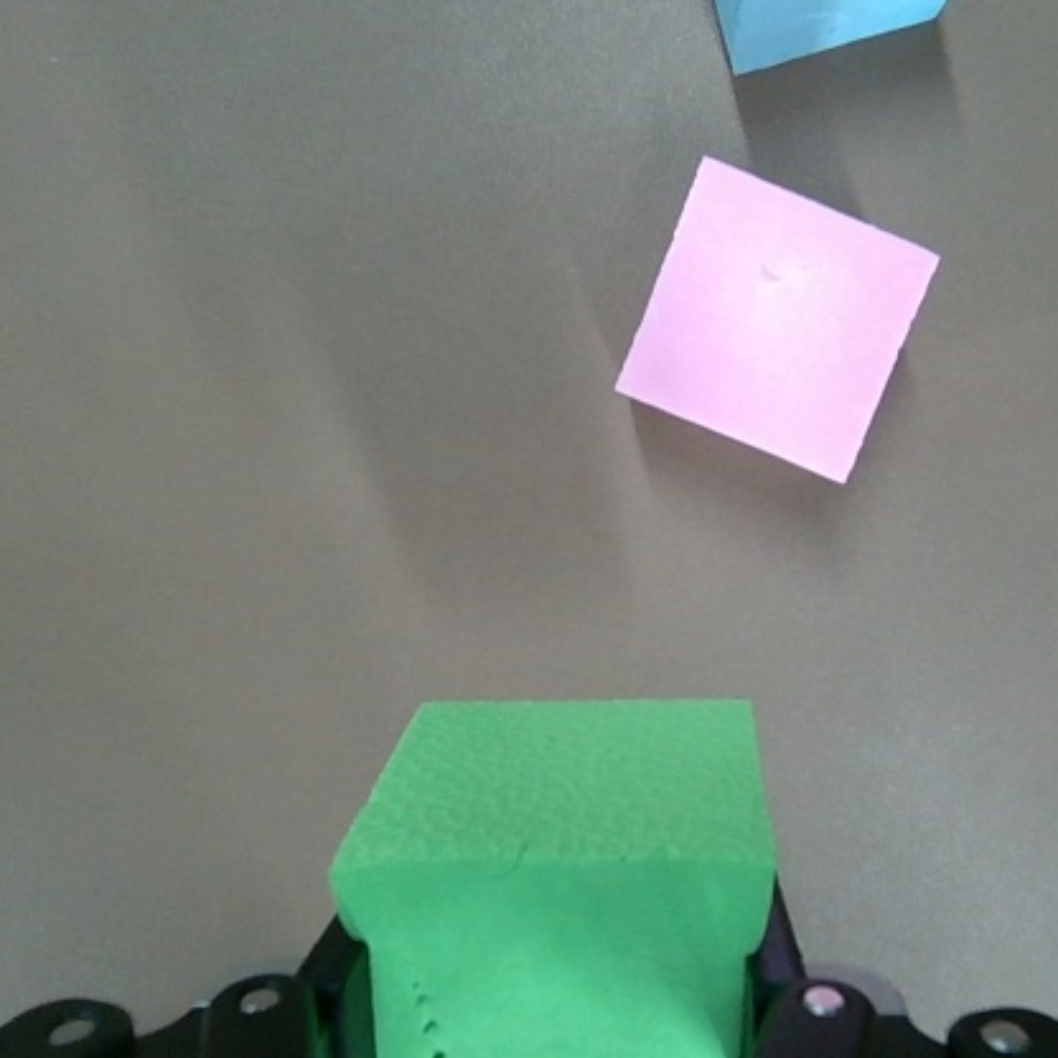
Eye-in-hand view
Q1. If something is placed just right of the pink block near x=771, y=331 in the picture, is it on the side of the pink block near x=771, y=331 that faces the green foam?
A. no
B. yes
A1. A. no

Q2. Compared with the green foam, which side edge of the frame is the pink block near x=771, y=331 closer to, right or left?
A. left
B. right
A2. B. right

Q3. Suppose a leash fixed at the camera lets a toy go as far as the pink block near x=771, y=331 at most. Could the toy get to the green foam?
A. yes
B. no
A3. A. yes

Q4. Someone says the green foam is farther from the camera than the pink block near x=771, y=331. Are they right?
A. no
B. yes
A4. A. no

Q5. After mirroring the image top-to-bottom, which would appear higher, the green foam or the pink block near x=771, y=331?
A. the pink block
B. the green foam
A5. B. the green foam

